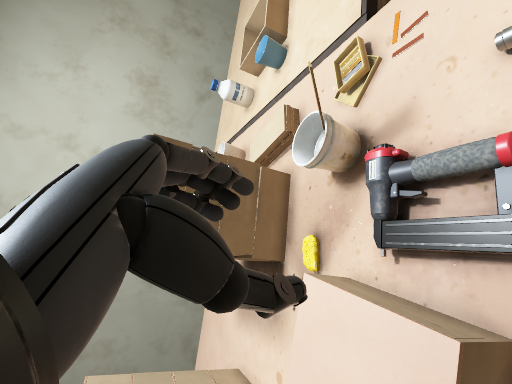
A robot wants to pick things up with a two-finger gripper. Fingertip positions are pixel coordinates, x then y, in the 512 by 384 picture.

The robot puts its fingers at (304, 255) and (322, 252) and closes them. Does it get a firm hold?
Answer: Yes

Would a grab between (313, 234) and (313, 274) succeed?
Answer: Yes

